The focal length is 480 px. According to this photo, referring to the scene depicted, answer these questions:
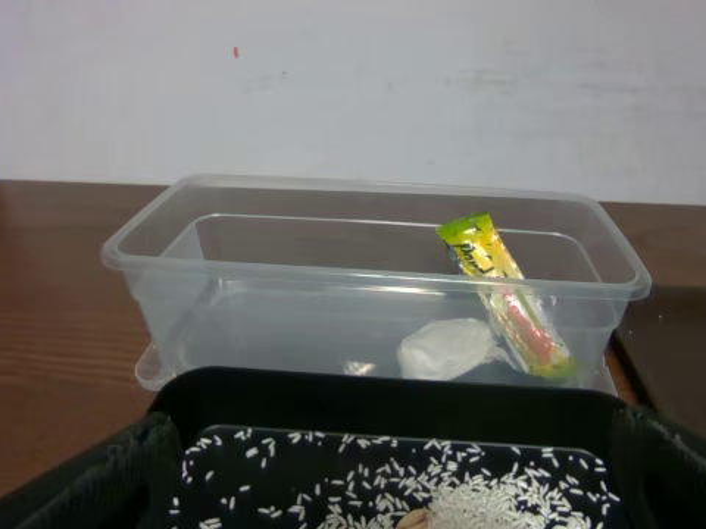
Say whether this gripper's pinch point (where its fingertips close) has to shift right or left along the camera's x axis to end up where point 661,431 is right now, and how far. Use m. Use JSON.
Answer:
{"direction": "right", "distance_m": 0.044}

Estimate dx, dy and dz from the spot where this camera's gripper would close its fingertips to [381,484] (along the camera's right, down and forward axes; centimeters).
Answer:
(0.9, 8.6, 16.4)

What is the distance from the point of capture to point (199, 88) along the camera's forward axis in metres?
0.580

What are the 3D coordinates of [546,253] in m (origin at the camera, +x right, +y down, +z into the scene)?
(0.154, -0.009, 0.369)

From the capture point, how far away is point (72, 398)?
332mm

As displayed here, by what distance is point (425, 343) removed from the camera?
1.000 ft

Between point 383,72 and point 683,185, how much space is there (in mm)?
396

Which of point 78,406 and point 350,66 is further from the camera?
point 350,66

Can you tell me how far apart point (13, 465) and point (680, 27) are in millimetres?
681

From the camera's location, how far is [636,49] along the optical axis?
19.36 inches

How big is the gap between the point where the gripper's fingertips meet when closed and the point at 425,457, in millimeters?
195

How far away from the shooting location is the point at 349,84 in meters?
0.553

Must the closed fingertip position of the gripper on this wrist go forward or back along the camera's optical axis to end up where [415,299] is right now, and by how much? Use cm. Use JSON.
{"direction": "forward", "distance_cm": 18.1}

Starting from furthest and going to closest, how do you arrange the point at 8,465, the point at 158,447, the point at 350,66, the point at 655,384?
the point at 350,66, the point at 655,384, the point at 8,465, the point at 158,447

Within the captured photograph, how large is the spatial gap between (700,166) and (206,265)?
58.5cm

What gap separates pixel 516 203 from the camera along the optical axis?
357mm

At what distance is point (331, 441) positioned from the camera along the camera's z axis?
0.284 m

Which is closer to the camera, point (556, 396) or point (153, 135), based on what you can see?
point (556, 396)

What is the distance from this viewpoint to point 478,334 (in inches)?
11.66

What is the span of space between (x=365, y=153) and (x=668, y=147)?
1.198 ft

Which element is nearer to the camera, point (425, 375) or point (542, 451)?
point (542, 451)

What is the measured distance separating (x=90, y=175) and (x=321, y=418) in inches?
21.25

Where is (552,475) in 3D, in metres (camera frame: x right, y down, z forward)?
(0.111, 0.118, 0.257)

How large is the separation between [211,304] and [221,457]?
8.9cm

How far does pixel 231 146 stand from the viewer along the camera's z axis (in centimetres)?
61.1

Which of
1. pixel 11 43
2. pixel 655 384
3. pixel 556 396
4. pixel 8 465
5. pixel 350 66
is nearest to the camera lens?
pixel 556 396

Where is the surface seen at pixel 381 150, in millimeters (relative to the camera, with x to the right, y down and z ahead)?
(36, -140, 588)
